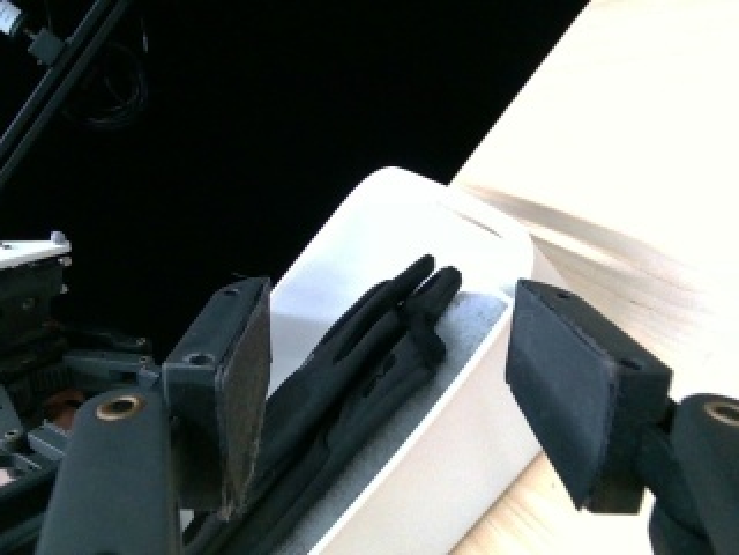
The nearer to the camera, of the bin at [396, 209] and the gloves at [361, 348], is the gloves.
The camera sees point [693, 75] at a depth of 34 cm.
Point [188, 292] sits 101 cm from the camera.
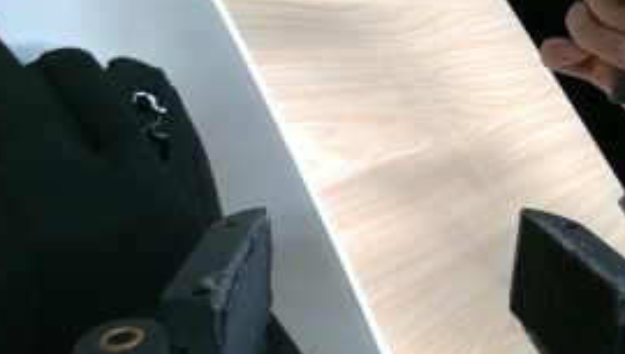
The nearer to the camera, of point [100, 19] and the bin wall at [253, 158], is the bin wall at [253, 158].
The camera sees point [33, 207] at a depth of 14 cm.
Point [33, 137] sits 15 cm from the camera.
